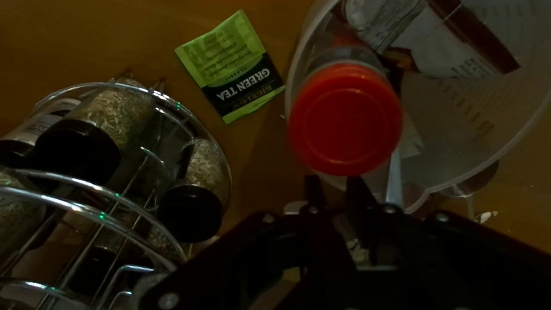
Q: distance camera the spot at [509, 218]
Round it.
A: about 14 in
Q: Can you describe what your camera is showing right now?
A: A dim view of a wooden surface with a wire rack of dark-capped jars, a green tea packet, and a clear bin holding a red-lidded jar and some packets, with dark gripper parts at the bottom edge.
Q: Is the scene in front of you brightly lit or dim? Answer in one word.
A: Dim
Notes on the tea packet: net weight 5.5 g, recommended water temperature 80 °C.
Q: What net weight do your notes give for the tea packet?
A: 5.5 g
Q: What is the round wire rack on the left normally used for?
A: Holding spice jars
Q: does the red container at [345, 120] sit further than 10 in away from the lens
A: no
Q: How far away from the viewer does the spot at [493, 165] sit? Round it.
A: about 12 in
